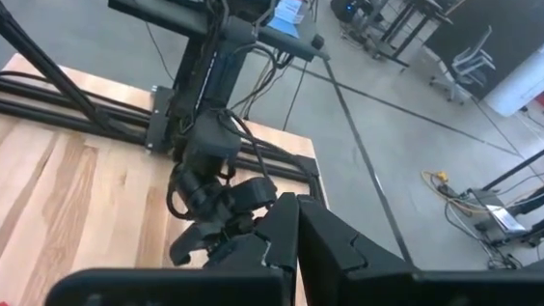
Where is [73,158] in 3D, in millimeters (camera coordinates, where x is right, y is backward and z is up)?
(-368, -569, -11)

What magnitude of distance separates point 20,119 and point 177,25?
1.701ft

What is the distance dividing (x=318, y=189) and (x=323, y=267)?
0.753 metres

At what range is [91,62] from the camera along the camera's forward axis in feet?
6.589

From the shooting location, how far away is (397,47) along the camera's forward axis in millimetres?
4934

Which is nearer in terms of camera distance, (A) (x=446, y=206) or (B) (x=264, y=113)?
(B) (x=264, y=113)

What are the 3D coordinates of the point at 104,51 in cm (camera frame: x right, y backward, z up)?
(-116.3, -213.1, 70.2)

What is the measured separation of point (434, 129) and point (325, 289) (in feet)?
14.122

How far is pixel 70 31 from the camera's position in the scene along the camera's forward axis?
2113 mm

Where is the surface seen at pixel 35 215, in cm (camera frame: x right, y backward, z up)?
(-37.2, -48.0, -9.8)

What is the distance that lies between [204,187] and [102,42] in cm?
225.2

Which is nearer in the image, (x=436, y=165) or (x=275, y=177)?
(x=275, y=177)

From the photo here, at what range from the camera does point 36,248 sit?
0.453 metres

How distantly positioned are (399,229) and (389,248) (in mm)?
244

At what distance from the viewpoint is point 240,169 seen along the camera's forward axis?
75.3cm

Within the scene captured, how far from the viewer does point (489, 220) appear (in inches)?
112.66

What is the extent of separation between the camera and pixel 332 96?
3225mm

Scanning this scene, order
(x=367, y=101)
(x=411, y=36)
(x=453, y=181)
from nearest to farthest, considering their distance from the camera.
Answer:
(x=453, y=181)
(x=367, y=101)
(x=411, y=36)

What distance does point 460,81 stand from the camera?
503.1 centimetres

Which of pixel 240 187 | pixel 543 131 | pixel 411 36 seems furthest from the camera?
pixel 543 131

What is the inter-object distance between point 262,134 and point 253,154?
96 millimetres

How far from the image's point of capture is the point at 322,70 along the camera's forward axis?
351.2 cm
